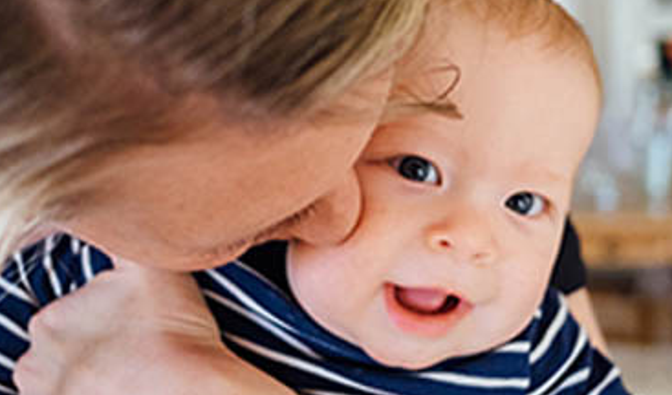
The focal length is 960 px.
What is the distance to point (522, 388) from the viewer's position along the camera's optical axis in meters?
0.80

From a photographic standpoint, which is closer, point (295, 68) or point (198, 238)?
point (295, 68)

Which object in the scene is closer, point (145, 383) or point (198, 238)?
point (198, 238)

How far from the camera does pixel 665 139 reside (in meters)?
2.75

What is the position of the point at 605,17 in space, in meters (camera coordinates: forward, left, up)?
(5.66, -1.60, 1.07)

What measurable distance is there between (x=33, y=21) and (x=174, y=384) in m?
0.36

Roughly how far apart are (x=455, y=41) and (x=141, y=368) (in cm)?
34

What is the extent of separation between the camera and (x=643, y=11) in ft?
18.4

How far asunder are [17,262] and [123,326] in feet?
0.45

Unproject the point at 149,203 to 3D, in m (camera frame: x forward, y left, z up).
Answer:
(0.49, 0.10, 0.00)

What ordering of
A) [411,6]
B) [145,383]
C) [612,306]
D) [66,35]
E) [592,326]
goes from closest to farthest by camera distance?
[66,35], [411,6], [145,383], [592,326], [612,306]

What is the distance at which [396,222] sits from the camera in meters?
0.70

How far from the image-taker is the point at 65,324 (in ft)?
2.46

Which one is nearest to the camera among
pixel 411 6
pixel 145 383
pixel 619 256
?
pixel 411 6

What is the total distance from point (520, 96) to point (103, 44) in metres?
0.41

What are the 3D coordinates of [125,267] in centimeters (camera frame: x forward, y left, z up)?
(76, 17, -6)

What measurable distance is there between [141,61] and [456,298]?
1.29ft

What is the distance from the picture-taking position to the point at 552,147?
760 millimetres

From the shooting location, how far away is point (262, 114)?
0.46m

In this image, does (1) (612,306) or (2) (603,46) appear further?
(2) (603,46)

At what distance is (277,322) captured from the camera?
79 centimetres

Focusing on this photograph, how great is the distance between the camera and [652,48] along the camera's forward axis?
5.66m

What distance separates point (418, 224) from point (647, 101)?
436 cm
